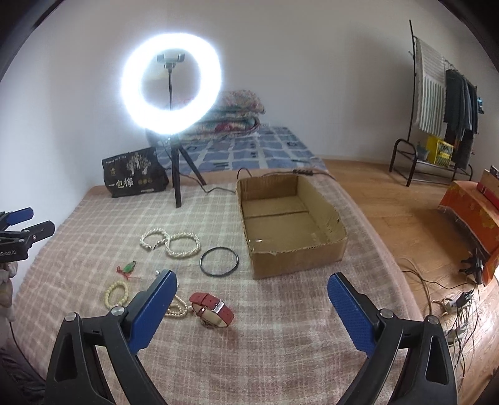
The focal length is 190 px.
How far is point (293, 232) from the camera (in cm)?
38.9
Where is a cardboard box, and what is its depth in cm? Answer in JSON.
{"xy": [293, 231], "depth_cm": 39.1}
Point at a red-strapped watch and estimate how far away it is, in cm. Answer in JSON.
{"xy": [212, 310], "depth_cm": 21.2}
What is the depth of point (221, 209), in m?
0.48
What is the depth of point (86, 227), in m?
0.42
